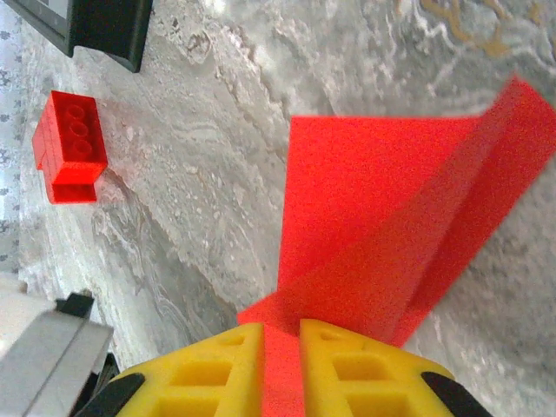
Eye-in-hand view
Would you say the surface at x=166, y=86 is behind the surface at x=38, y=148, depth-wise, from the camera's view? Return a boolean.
false
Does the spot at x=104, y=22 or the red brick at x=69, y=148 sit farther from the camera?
red brick
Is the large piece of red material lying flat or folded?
It is folded over on itself, with one side lifted up.
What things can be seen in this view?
There is a red sheet, a red toy brick, part of a black object, yellow gripper fingers and a grey and black object at the lower left, with a grey marbled surface below.
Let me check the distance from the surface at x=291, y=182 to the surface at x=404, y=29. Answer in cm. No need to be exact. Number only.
7
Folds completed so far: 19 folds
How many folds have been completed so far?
19 folds
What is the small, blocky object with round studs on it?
It looks like a toy building brick.
